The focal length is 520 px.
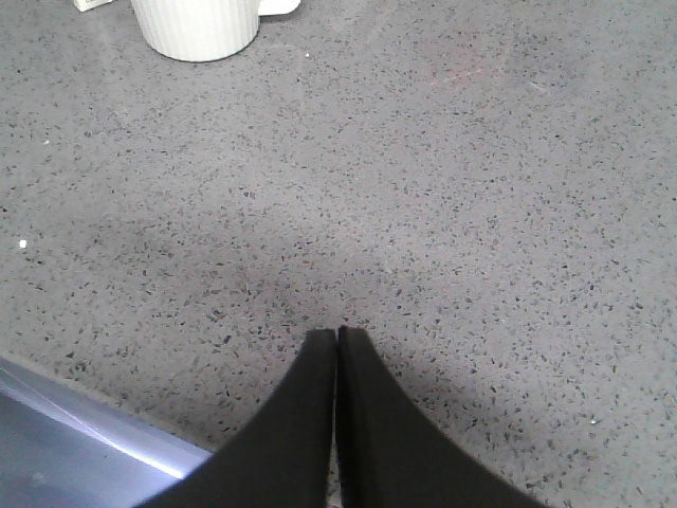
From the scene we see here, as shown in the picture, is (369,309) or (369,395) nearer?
(369,395)

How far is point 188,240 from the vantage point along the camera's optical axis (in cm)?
25.8

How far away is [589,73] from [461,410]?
0.796 feet

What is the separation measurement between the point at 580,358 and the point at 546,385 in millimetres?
22

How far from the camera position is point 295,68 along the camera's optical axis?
1.085 feet

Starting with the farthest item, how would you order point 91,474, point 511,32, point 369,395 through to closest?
point 511,32, point 91,474, point 369,395

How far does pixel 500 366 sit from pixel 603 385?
43 mm

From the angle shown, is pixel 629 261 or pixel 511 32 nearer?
pixel 629 261

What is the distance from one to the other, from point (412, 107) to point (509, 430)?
190 mm

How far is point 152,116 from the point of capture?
30.3 centimetres

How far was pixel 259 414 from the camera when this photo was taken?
0.078m

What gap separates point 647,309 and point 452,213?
0.101 meters

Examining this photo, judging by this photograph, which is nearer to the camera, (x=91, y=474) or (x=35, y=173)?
(x=91, y=474)

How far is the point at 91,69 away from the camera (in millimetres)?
321

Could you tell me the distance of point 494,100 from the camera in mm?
323

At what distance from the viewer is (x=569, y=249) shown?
264 millimetres

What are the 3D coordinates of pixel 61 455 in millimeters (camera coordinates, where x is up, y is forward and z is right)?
(-87, 214, -111)

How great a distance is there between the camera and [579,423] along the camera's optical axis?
21.6 centimetres

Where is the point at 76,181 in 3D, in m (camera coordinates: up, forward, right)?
(0.032, 0.275, -0.135)

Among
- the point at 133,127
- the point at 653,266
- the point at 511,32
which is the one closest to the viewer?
the point at 653,266

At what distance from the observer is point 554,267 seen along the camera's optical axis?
258 mm

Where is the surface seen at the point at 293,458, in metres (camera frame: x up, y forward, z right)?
(-0.027, 0.066, -0.005)
